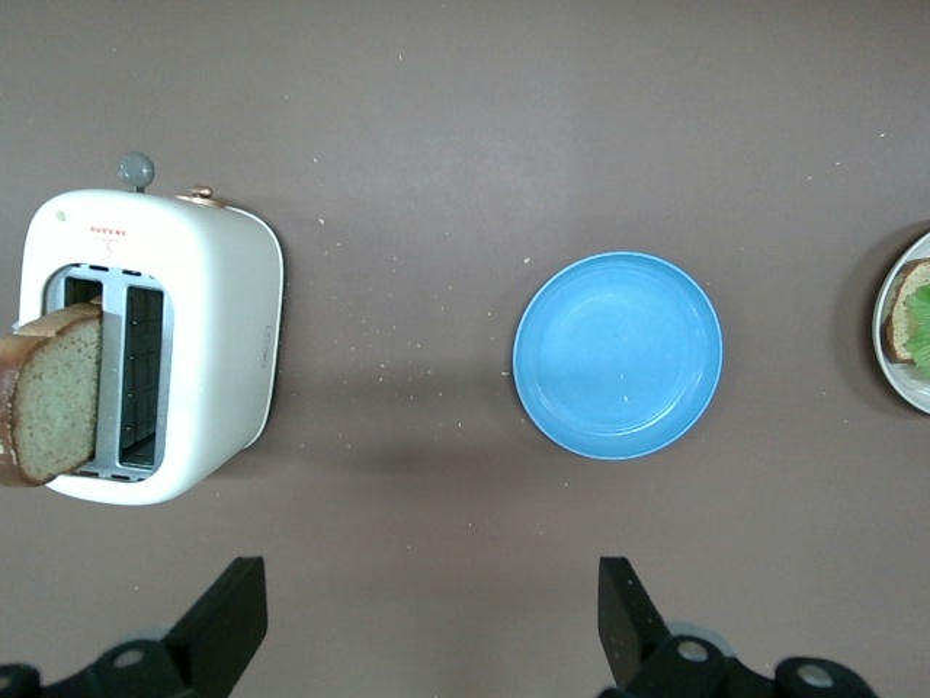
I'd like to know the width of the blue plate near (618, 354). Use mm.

200 millimeters

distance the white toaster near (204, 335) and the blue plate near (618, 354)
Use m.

0.364 meters

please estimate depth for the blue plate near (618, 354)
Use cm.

54.6 centimeters

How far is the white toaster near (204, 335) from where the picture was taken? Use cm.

38.9 centimeters

